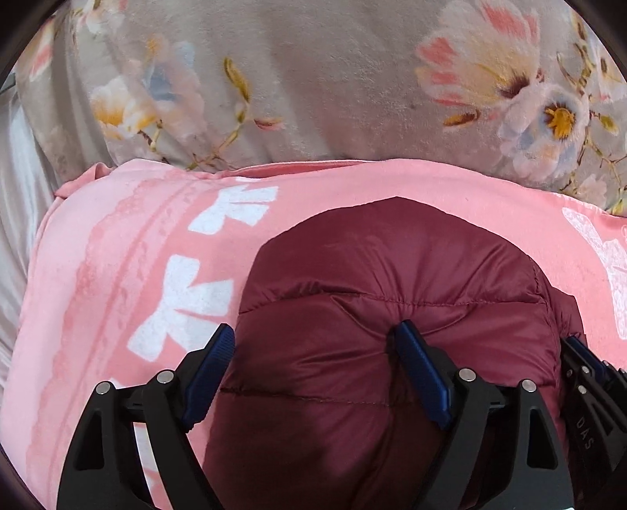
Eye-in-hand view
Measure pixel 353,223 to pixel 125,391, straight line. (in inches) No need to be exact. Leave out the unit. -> 5
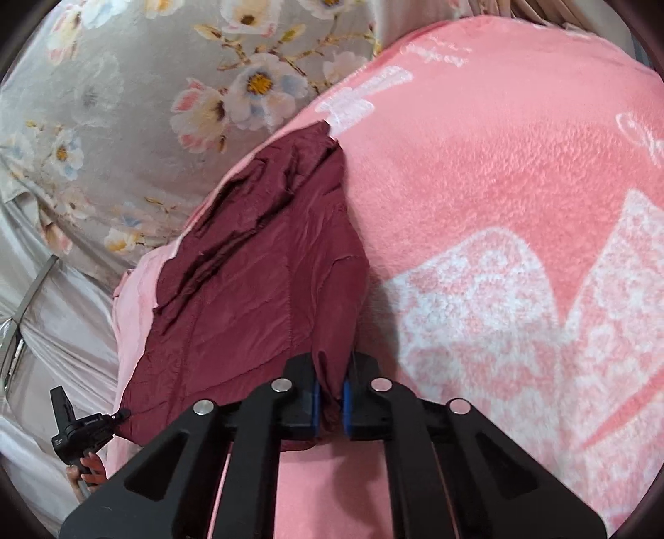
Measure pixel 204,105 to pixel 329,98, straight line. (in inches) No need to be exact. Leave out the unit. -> 13
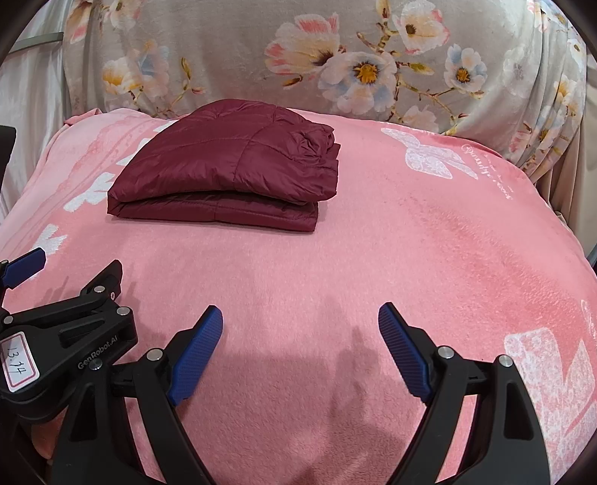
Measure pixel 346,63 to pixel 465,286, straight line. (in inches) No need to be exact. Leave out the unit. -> 22
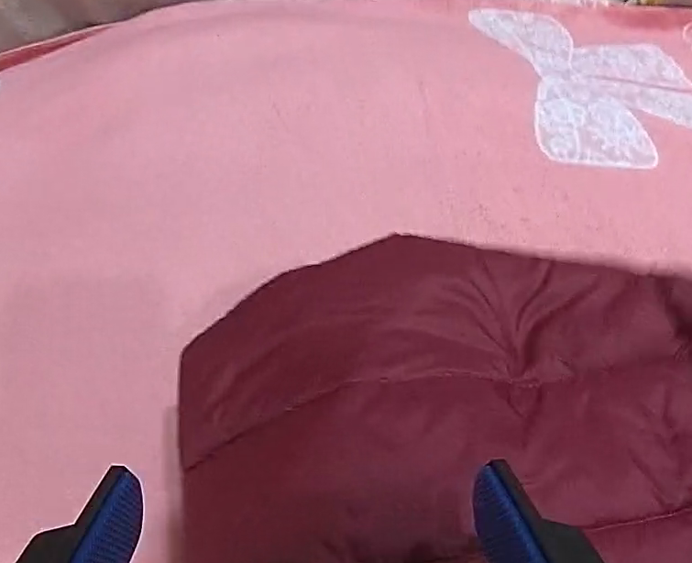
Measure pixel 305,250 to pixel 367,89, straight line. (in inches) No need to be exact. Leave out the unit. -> 7
